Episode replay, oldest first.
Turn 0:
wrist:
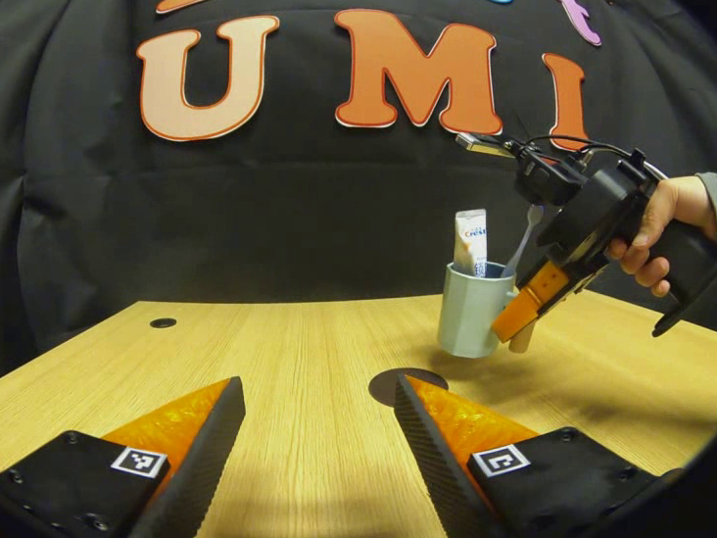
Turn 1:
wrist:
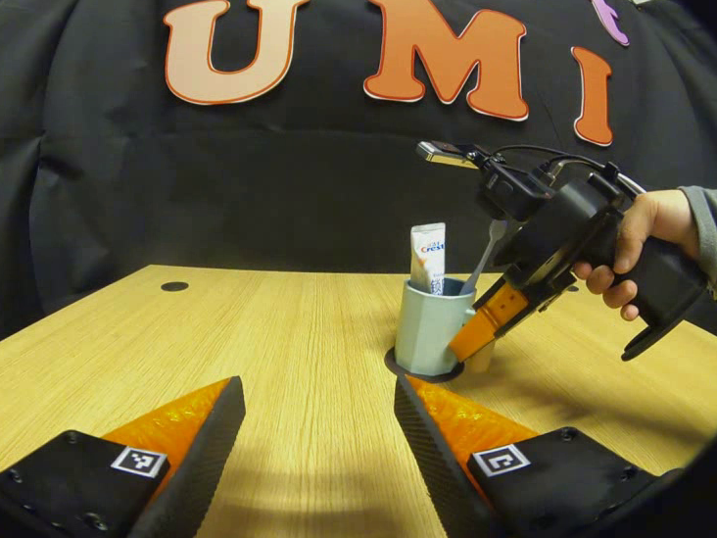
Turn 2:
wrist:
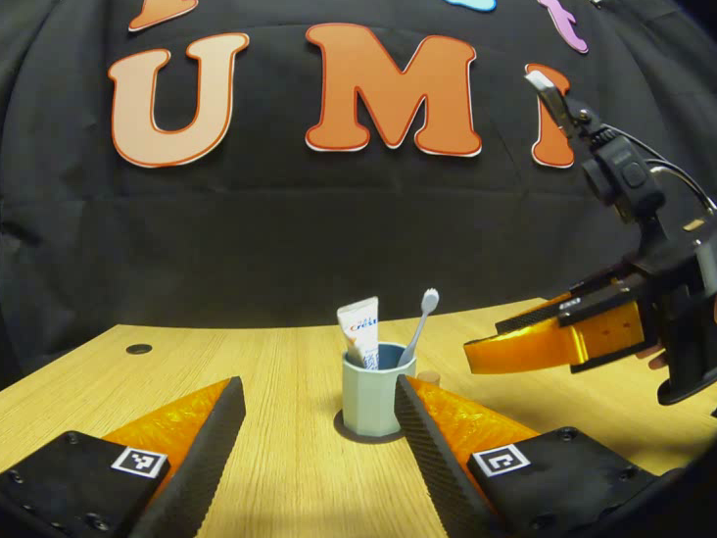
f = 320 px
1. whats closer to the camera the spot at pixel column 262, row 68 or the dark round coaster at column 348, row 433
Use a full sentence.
Out of the spot at pixel column 262, row 68 and the dark round coaster at column 348, row 433, closest to the camera is the dark round coaster at column 348, row 433.
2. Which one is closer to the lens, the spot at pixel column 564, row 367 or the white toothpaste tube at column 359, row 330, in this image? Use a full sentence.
Of the spot at pixel column 564, row 367 and the white toothpaste tube at column 359, row 330, the camera is closer to the white toothpaste tube at column 359, row 330.
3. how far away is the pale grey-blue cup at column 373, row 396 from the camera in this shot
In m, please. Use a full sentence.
Along the camera's viewing axis, the pale grey-blue cup at column 373, row 396 is 0.294 metres out.
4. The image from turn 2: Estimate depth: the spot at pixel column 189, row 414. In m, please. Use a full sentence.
The spot at pixel column 189, row 414 lies at roughly 0.097 metres from the camera.
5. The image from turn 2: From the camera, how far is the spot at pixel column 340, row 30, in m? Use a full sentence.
The camera depth at the spot at pixel column 340, row 30 is 0.432 metres.
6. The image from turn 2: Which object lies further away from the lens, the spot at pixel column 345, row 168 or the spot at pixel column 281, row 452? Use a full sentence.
Measured from the camera, the farther of the spot at pixel column 345, row 168 and the spot at pixel column 281, row 452 is the spot at pixel column 345, row 168.
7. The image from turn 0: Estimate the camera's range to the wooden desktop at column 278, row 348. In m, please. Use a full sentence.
Relative to the camera, the wooden desktop at column 278, row 348 sits at a depth of 0.421 metres.
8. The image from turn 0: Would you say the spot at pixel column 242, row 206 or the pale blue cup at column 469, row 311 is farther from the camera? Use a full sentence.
For the spot at pixel column 242, row 206 versus the pale blue cup at column 469, row 311, the deeper object is the spot at pixel column 242, row 206.
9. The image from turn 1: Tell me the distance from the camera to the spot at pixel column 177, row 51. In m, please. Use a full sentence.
The distance from the camera to the spot at pixel column 177, row 51 comes out to 0.370 metres.
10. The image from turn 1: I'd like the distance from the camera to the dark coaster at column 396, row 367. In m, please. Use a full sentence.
The depth of the dark coaster at column 396, row 367 is 0.326 metres.
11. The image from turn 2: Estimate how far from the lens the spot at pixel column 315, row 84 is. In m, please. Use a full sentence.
From the lens, the spot at pixel column 315, row 84 is about 0.465 metres away.
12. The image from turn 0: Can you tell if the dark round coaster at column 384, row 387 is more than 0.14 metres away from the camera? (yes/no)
yes
